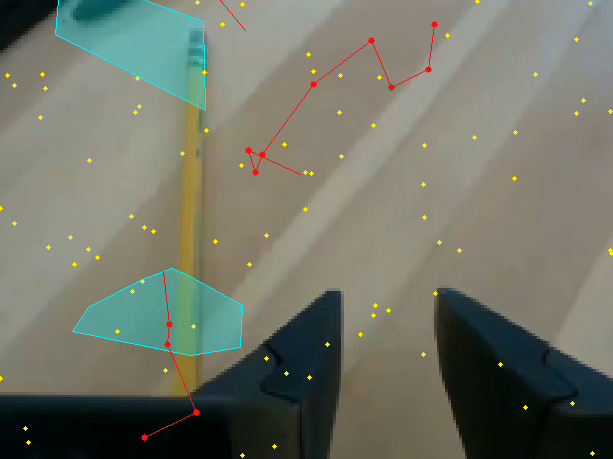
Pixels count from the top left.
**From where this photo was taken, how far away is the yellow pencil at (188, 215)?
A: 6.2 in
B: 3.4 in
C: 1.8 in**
A

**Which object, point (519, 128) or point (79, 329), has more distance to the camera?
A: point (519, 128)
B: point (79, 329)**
A

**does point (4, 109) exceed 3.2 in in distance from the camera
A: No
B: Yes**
B

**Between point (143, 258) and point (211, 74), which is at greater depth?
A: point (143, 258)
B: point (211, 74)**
B

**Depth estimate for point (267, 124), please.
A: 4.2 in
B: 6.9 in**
B

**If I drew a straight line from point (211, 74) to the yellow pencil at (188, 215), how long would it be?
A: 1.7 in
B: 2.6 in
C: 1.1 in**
B

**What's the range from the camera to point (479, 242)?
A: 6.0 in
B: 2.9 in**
A

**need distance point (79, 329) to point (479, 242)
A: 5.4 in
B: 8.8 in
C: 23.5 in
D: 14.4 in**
A

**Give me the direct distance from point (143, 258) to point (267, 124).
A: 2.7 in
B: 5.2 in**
A

